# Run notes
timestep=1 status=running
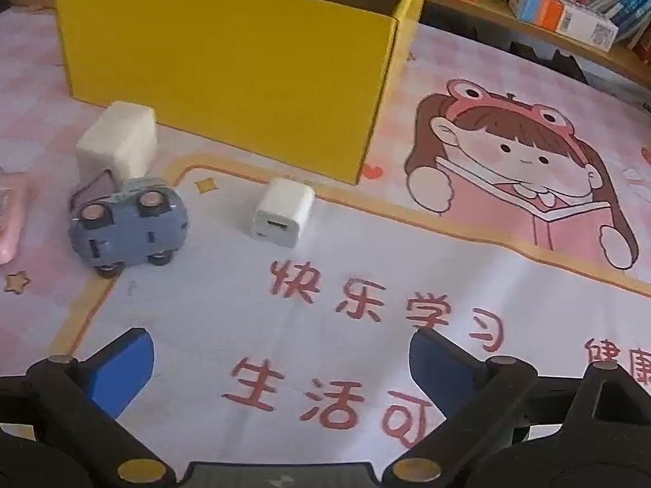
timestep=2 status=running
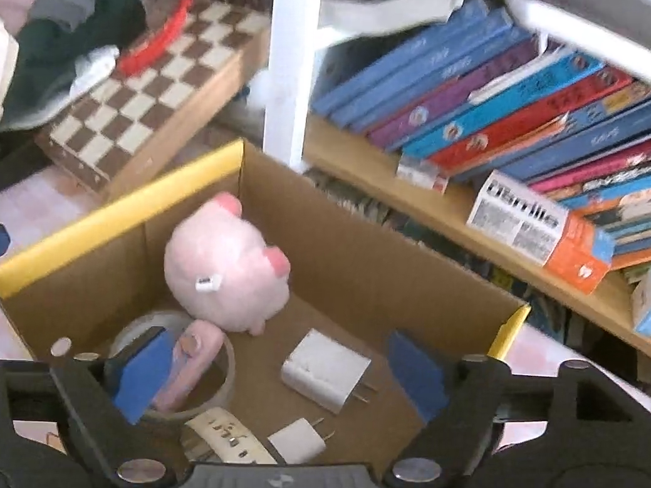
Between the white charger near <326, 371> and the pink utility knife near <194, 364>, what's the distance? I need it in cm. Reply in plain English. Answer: ~8.9 cm
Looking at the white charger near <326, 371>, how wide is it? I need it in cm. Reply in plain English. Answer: 5.0 cm
